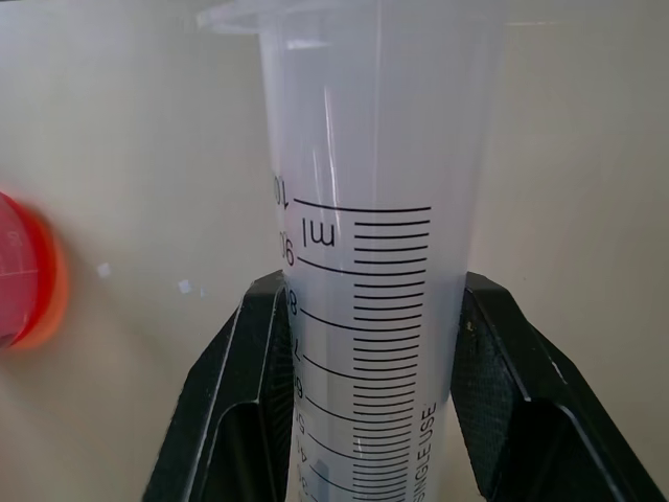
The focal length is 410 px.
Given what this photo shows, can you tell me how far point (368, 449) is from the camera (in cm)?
8.0

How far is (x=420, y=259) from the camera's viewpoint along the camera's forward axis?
0.213ft

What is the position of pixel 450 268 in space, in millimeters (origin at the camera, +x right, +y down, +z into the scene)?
(20, 3, 68)

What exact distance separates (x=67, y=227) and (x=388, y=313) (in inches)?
6.05

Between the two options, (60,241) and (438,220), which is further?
(60,241)

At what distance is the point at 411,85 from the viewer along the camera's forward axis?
0.058 meters

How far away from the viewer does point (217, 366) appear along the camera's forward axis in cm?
6.3

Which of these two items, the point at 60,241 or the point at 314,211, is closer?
the point at 314,211

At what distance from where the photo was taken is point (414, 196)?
6.2 centimetres

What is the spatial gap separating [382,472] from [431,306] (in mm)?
39

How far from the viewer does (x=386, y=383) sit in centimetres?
7.4

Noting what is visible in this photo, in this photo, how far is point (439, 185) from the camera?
0.062 m

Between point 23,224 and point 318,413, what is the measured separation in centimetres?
15.0

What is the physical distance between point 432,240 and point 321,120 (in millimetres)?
25

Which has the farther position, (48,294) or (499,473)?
(48,294)

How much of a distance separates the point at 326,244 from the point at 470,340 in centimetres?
3.1

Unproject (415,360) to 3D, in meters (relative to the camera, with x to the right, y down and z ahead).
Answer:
(0.015, 0.019, 0.072)

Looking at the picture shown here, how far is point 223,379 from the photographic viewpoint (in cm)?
6.1

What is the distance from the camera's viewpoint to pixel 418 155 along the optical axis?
6.0 cm

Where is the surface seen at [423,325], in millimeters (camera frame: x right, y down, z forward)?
(16, 12, 70)
